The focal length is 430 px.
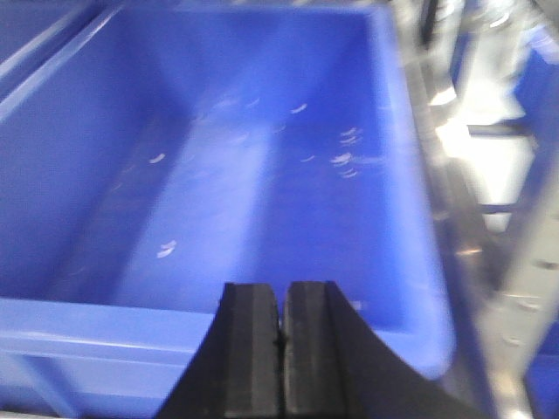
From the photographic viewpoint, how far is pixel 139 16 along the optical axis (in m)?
0.574

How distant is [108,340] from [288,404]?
0.169 meters

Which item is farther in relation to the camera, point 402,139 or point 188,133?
point 188,133

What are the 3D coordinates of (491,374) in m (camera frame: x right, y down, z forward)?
(0.173, 0.146, 0.352)

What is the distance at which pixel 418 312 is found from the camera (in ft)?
0.737

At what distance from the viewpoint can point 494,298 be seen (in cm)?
40.4

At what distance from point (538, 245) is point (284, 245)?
0.242 m

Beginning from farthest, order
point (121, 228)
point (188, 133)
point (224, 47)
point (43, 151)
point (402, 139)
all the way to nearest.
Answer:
1. point (188, 133)
2. point (224, 47)
3. point (121, 228)
4. point (43, 151)
5. point (402, 139)

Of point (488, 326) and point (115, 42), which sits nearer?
point (488, 326)

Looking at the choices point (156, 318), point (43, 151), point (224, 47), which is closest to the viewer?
point (156, 318)

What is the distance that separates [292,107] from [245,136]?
3.22 inches

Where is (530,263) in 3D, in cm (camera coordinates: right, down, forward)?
(21.5, 5.8, 36.9)

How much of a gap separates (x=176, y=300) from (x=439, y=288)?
277 mm

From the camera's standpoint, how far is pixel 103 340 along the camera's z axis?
0.215m

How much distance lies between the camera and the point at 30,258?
409mm

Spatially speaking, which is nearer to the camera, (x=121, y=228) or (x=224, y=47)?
(x=121, y=228)

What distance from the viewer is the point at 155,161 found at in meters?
0.591

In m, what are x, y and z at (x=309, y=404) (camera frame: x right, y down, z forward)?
(0.005, 0.035, 0.073)

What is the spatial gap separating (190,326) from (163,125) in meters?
0.483

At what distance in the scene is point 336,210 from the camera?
52.1 cm

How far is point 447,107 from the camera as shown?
0.685m

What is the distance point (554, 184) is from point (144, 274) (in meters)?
0.382

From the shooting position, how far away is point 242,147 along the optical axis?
24.21 inches
